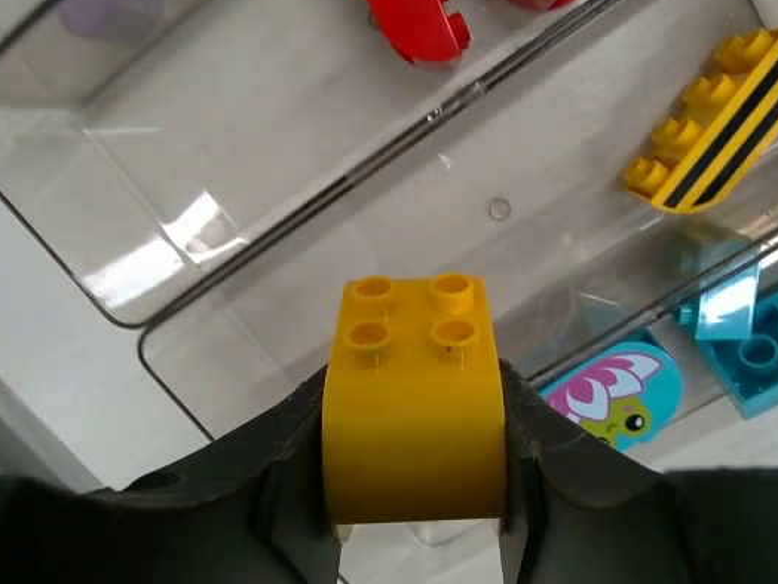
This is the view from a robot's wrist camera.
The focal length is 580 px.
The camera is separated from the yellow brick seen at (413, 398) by 10.3cm.
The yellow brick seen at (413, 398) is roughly 3.2cm across.
